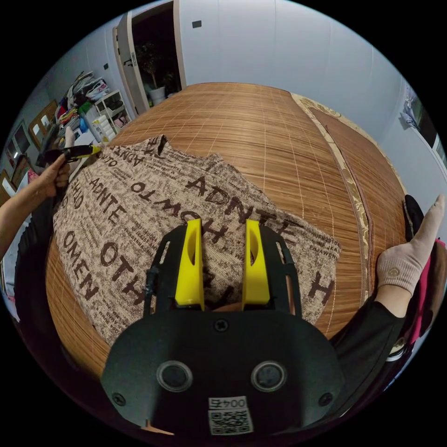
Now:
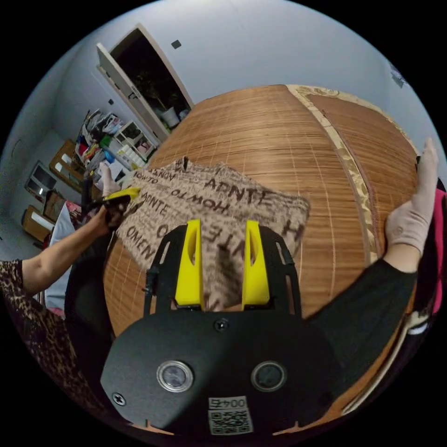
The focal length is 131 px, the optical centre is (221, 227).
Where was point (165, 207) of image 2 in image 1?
[118, 211]
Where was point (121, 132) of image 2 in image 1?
[103, 100]
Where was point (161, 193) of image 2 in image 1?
[116, 185]
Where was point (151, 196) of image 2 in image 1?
[102, 186]
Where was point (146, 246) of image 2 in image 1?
[88, 271]
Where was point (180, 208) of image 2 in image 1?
[141, 218]
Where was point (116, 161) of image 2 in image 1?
[89, 131]
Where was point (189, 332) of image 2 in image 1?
on the gripper
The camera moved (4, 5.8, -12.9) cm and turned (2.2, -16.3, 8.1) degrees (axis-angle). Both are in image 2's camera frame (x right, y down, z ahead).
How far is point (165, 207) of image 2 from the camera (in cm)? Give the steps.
In image 1: (118, 211)
Lens distortion: too large to triangulate
Depth by eye ~ 35.7 cm
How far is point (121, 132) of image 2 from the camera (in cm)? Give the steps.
In image 1: (103, 100)
Lens distortion: too large to triangulate
Depth by eye ~ 159.6 cm
